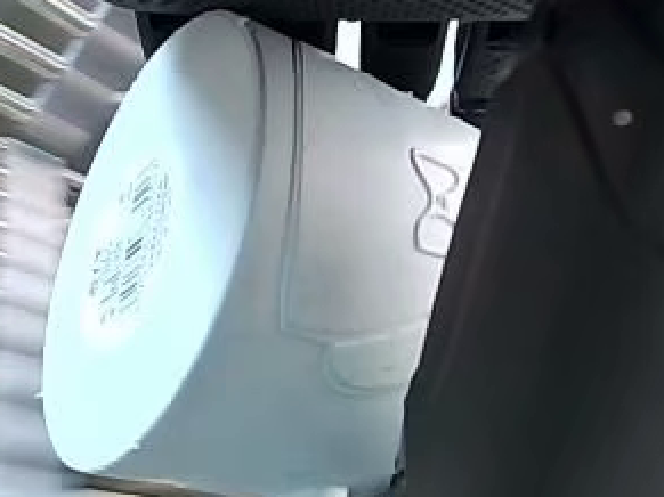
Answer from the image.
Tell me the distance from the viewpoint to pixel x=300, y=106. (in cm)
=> 8.2 centimetres.
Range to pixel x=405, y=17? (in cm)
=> 8.1 centimetres.
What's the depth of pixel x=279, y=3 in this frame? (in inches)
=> 3.2 inches.
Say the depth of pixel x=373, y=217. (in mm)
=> 81 millimetres.
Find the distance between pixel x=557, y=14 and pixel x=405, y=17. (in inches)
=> 1.3 inches.
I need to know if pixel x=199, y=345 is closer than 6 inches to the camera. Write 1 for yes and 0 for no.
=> 1
